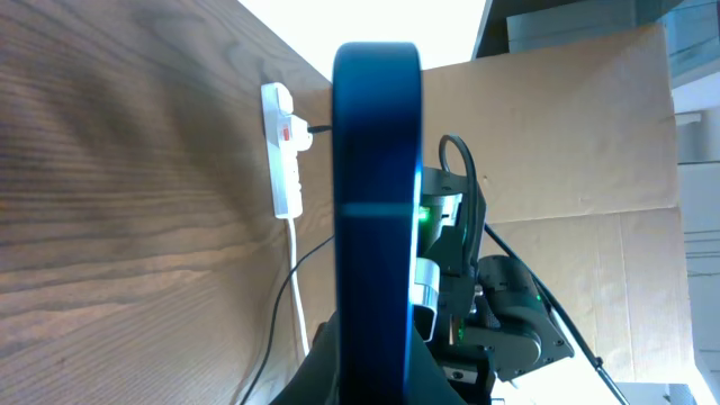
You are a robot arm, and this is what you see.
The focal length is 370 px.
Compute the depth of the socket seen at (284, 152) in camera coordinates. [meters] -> 0.559 meters.
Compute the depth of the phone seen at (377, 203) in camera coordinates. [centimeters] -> 4.9 centimeters.
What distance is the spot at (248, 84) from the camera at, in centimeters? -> 51.7 centimeters.
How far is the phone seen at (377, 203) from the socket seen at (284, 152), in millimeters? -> 529 millimeters.
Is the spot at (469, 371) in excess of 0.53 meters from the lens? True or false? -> False.
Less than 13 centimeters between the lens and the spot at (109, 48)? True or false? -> False.
